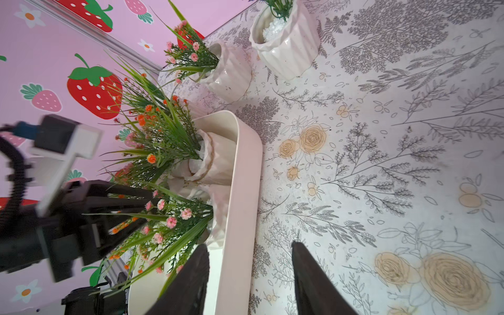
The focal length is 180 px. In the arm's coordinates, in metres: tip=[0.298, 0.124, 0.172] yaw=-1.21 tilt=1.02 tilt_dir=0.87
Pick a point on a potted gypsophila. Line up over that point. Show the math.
Potted gypsophila: at (284, 38)
Going straight down, the gripper lands at: (333, 241)
Gap right in the picture ≈ -0.004 m
Gap up in the picture ≈ 0.244 m
Picture right, in the arm's axes = (cos(yaw), sin(yaw)) = (cos(-1.21), sin(-1.21)) = (0.353, -0.936)
Picture up, in the arm's axes = (-sin(yaw), cos(yaw)) = (0.936, 0.353)
Move = gap right × picture right + gap up × picture up = -0.004 × (0.353, -0.936) + 0.244 × (0.936, 0.353) = (0.227, 0.090) m
Goal = tip + move = (0.298, 0.124) + (0.227, 0.090) = (0.525, 0.214) m
Length of the move = √(0.227² + 0.090²) = 0.244 m
Lined up already (within 0.02 m)? 0.244 ≥ 0.02, so no
